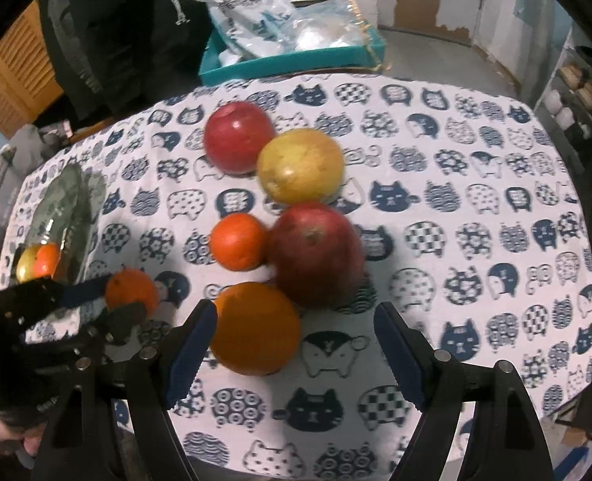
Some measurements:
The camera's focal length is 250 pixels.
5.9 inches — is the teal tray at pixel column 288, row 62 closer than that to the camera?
Nope.
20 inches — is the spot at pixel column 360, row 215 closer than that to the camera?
Yep.
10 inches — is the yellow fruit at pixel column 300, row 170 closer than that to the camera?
Yep.
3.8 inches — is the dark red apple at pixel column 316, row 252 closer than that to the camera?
Nope.
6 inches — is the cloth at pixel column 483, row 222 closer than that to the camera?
Nope.
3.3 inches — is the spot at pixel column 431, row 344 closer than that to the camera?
Nope.
